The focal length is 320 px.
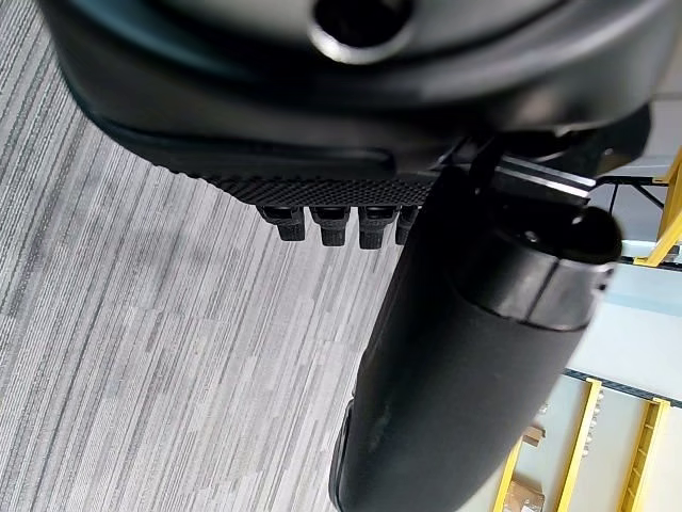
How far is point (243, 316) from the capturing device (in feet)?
2.706

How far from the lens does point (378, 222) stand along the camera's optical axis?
0.151 metres

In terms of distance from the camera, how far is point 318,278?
1043 mm

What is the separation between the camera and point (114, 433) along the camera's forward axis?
0.628 meters

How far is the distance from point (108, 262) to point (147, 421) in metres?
0.353

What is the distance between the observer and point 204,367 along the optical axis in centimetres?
76.4

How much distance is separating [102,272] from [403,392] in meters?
0.659

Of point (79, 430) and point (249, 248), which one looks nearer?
point (79, 430)

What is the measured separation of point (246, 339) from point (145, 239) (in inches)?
14.40

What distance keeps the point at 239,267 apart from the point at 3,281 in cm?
39.6

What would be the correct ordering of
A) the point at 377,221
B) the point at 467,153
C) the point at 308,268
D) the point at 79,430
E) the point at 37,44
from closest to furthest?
the point at 467,153 → the point at 377,221 → the point at 37,44 → the point at 79,430 → the point at 308,268

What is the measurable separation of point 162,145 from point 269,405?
1042 millimetres

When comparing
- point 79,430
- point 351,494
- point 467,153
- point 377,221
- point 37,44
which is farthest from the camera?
point 79,430

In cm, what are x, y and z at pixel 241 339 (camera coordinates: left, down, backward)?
(29.8, 17.8, -83.8)

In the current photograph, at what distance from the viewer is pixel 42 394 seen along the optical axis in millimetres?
518

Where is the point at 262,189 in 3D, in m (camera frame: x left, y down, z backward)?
(0.025, -0.022, -0.088)

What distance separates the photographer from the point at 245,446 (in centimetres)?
94.1

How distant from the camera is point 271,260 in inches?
33.90

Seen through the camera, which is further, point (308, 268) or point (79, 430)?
point (308, 268)

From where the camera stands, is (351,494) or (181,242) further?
(181,242)

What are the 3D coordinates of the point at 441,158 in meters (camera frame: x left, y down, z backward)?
(-0.018, -0.024, -0.068)

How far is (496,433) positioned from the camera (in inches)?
2.68

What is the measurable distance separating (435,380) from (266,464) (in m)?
1.189
